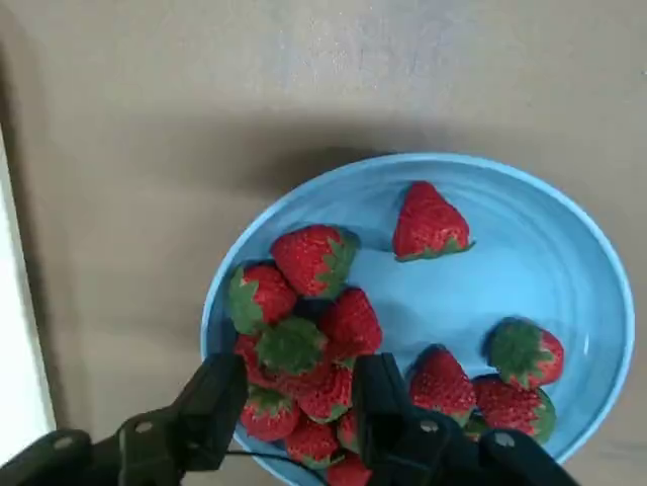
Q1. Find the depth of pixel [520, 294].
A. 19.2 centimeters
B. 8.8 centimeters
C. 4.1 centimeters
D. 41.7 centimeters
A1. A. 19.2 centimeters

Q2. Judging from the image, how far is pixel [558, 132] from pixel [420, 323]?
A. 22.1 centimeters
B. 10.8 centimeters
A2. B. 10.8 centimeters

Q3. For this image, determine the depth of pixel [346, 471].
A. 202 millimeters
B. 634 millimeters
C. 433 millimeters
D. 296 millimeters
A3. A. 202 millimeters

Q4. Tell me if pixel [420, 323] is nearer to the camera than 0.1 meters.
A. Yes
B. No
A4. B. No

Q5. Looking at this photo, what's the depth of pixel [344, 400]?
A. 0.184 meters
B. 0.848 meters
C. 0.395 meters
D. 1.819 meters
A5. A. 0.184 meters

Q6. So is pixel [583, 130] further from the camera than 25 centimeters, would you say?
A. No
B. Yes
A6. A. No

